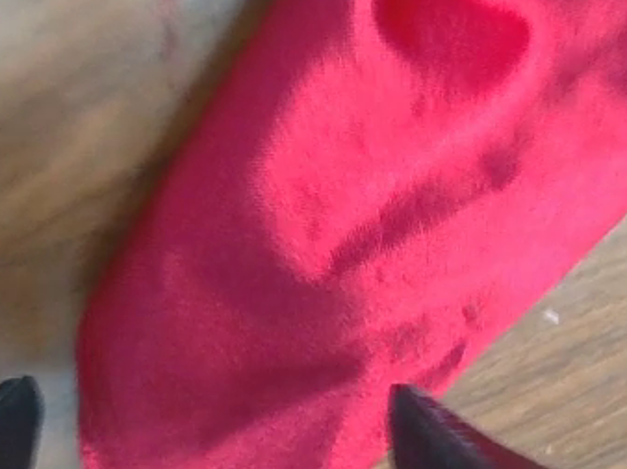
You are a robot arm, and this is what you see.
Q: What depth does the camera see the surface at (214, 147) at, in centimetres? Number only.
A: 13.1
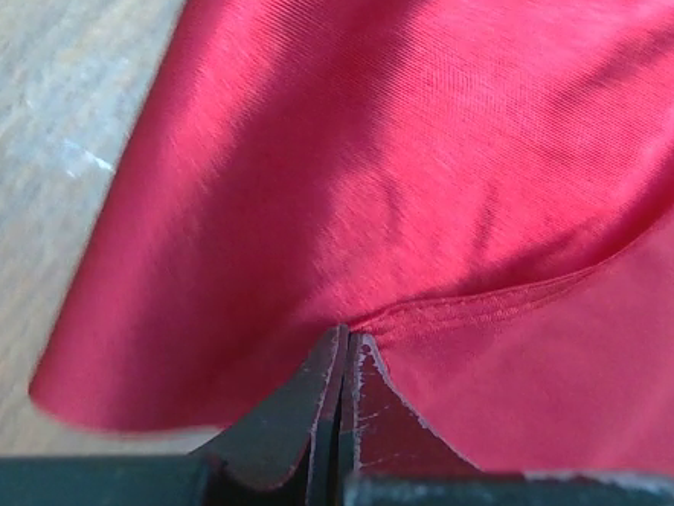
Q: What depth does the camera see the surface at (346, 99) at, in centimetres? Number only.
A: 13.6
